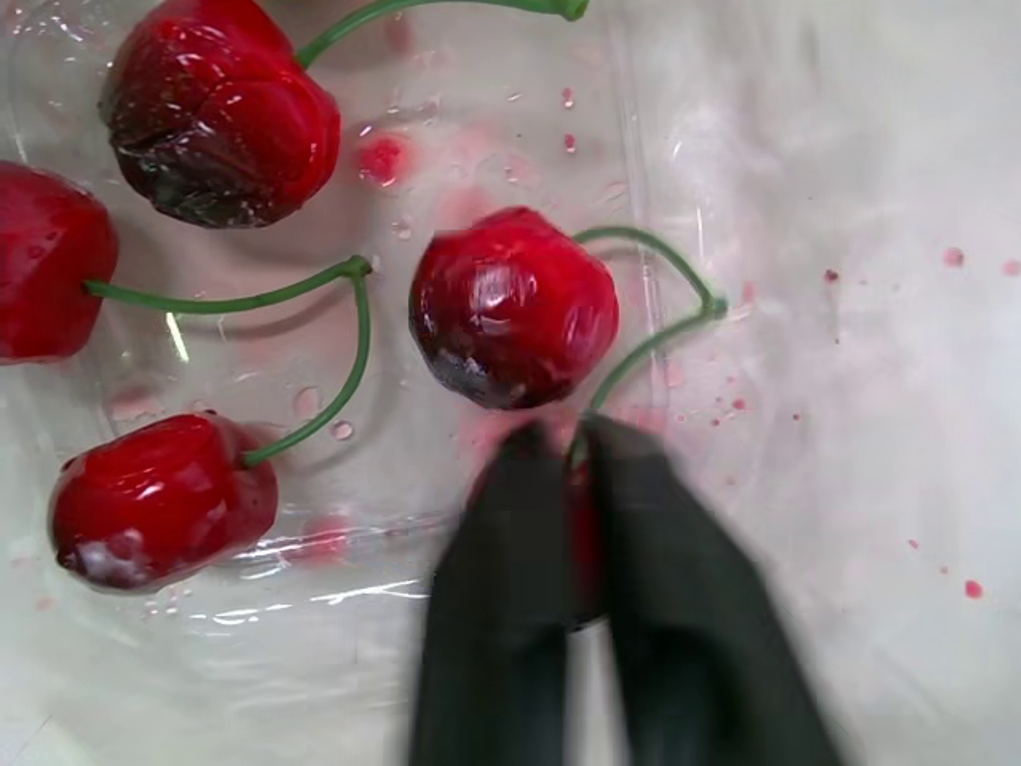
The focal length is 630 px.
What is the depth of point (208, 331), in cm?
10.8
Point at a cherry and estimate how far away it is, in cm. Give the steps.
Location: (514, 308)
Edges: (428, 249), (587, 374)
Span in the image = sqrt((587 - 428)^2 + (374 - 249)^2) = 202 px
Actual span ≈ 3.0 cm
Distance = focal length * actual span / span in the image = 630 * 3.0 / 202 = 9.4 cm
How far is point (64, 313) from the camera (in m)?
0.10
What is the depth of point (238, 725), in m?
0.12
